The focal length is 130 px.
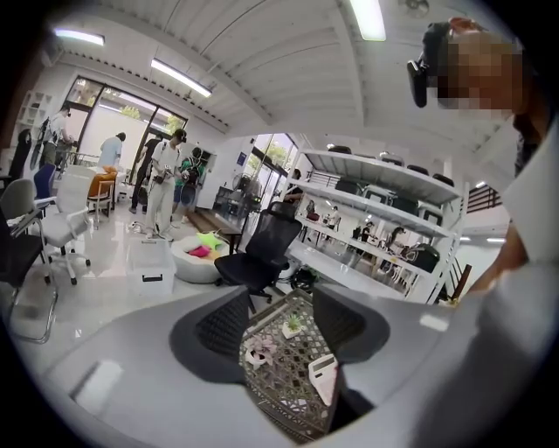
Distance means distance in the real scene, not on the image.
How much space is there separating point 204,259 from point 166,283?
487mm

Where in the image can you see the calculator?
(323, 374)

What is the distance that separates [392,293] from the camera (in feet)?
3.881

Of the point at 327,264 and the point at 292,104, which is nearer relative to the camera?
the point at 327,264

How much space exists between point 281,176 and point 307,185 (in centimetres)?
593.7

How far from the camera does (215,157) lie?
124.00 inches

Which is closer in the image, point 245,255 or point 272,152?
point 245,255

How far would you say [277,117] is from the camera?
2406 millimetres

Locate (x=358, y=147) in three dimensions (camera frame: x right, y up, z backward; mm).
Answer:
(3164, 3102, -4555)

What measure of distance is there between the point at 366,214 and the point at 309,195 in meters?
0.920

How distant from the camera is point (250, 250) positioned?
4.673ft

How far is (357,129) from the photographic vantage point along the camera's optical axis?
1.644m

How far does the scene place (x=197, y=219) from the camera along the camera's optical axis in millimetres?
2941

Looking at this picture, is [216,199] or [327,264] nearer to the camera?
[327,264]

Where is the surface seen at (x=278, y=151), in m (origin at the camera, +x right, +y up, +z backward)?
(-0.193, 3.538, -6.118)

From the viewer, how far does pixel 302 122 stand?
214.1cm

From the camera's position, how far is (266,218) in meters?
1.464

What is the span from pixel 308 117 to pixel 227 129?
9.199ft
